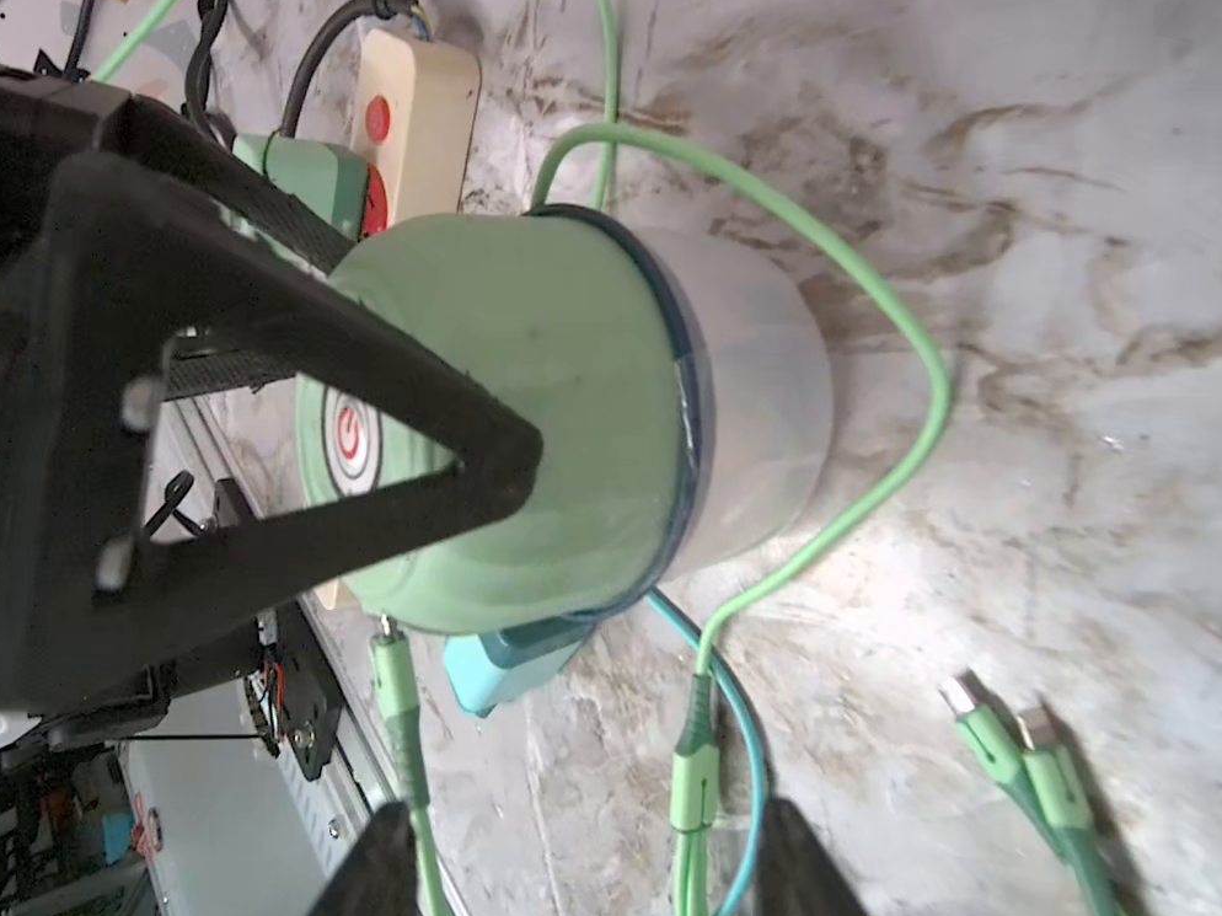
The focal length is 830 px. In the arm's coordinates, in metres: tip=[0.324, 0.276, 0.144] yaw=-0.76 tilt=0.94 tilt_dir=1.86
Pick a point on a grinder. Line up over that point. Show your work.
Grinder: pixel (571, 408)
Spot straight below the gripper: (1044, 611)
Gap right in the picture ≈ -0.048 m
Gap up in the picture ≈ 0.042 m
Picture right, in the arm's axes = (cos(yaw), sin(yaw)) = (cos(-0.76), sin(-0.76)) = (0.725, -0.689)
Picture up, in the arm's axes = (-sin(yaw), cos(yaw)) = (0.689, 0.725)
Move = gap right × picture right + gap up × picture up = -0.048 × (0.725, -0.689) + 0.042 × (0.689, 0.725) = (-0.006, 0.064) m
Goal = tip + move = (0.324, 0.276) + (-0.006, 0.064) = (0.318, 0.340) m
Length of the move = √((-0.006)² + 0.064²) = 0.064 m
Lined up to begin with (within 0.02 m)? 0.064 ≥ 0.02, so no
